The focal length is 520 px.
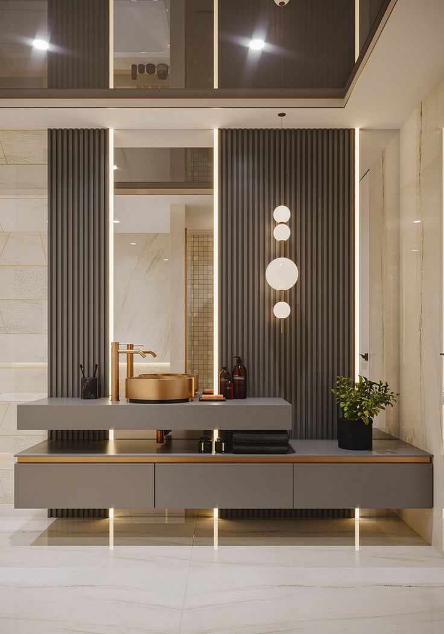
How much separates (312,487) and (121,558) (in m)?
1.08

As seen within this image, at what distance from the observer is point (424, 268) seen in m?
2.95

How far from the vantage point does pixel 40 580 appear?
8.04ft

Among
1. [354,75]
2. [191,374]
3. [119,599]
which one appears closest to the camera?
[119,599]

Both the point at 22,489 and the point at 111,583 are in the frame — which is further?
the point at 22,489

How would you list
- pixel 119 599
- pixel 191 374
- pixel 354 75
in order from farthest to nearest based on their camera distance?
1. pixel 191 374
2. pixel 354 75
3. pixel 119 599

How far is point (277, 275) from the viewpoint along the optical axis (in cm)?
316

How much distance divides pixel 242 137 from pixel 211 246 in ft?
2.43

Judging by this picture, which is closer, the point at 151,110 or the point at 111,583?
the point at 111,583

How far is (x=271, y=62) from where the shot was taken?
9.80 ft

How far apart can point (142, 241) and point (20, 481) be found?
1.59 meters

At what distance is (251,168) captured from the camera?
133 inches

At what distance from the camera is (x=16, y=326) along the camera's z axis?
341 centimetres

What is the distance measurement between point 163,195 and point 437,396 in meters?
2.03

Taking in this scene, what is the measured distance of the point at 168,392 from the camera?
298 centimetres

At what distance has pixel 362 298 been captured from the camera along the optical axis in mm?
3352

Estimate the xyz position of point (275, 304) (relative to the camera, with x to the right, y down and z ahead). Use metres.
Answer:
(0.34, -0.08, 3.35)

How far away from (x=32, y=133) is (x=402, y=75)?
229 cm

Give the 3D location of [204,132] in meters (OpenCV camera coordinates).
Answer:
(-0.12, -1.20, 3.39)

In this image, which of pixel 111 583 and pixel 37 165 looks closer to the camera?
pixel 111 583

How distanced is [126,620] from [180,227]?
86.5 inches

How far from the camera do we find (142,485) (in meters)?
2.88

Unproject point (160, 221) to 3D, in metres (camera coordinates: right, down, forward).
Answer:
(-0.39, -0.62, 3.35)
